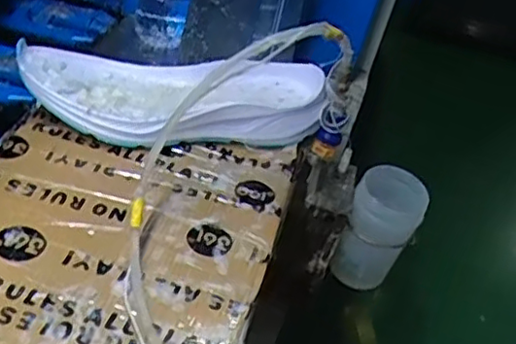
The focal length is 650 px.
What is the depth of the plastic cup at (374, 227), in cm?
68.7
